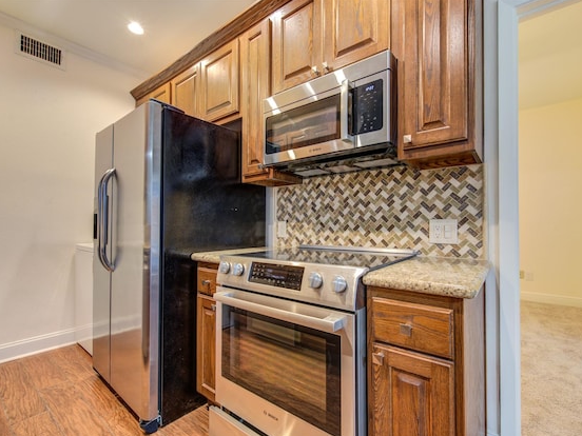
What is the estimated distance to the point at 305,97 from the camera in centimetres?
156

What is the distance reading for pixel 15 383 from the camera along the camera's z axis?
2.15 metres

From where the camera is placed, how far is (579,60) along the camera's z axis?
269 centimetres

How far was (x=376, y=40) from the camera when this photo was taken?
1367mm

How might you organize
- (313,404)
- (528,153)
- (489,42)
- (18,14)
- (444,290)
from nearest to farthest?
(444,290) → (313,404) → (489,42) → (18,14) → (528,153)

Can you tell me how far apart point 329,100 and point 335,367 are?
122 centimetres

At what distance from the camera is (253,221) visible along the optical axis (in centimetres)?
221

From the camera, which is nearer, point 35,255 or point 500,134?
point 500,134

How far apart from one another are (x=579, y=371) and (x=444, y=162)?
6.89ft

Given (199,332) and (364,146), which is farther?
(199,332)

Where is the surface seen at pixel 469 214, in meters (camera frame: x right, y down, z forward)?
(0.89, -0.02, 1.38)

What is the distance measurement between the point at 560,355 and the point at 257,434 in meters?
2.59

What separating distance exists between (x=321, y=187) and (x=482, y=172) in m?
0.98

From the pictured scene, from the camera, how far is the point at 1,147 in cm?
255

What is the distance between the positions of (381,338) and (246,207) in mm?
1413

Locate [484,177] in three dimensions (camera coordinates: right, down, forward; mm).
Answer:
(940, -197, 1339)

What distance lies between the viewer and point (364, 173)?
1783 millimetres

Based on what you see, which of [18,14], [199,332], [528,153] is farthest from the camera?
[528,153]

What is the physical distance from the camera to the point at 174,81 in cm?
266

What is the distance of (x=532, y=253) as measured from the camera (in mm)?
3814

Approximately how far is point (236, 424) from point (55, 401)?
134cm

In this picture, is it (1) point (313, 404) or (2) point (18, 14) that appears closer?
(1) point (313, 404)

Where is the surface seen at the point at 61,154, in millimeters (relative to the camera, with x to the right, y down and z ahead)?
(-2112, -592, 2842)
